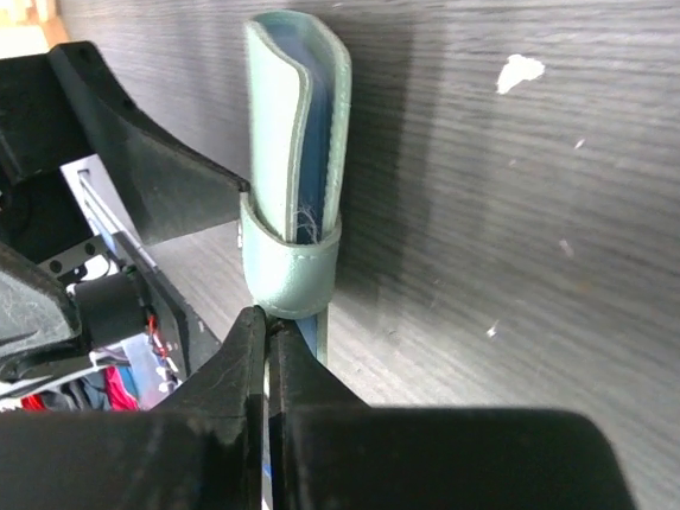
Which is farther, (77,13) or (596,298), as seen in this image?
(77,13)

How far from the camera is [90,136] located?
0.226 metres

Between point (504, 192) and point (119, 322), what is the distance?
1.308 feet

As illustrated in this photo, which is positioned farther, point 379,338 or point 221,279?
point 221,279

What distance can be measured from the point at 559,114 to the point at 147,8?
253 millimetres

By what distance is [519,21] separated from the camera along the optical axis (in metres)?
0.106

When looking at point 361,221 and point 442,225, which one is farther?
point 361,221

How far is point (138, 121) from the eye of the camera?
0.217 meters

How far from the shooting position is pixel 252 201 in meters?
0.139

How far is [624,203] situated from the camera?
10.0 cm

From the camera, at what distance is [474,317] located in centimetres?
13.9

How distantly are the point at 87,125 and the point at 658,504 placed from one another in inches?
9.47

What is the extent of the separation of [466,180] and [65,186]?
19.0 cm

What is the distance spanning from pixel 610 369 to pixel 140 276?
416 mm

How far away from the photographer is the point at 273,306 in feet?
0.436

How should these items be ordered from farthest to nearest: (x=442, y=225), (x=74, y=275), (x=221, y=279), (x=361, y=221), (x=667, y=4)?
(x=221, y=279), (x=74, y=275), (x=361, y=221), (x=442, y=225), (x=667, y=4)

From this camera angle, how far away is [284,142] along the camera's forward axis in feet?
0.383

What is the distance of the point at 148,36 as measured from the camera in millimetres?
287

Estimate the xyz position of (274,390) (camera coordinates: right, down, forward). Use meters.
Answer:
(-0.012, 0.024, 0.089)

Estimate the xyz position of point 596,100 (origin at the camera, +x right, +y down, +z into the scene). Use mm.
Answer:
(46, -28, 98)

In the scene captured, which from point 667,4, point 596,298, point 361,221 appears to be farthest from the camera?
point 361,221

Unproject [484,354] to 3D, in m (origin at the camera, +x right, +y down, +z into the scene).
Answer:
(0.038, 0.026, 0.140)

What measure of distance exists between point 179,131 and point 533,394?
23.7 cm
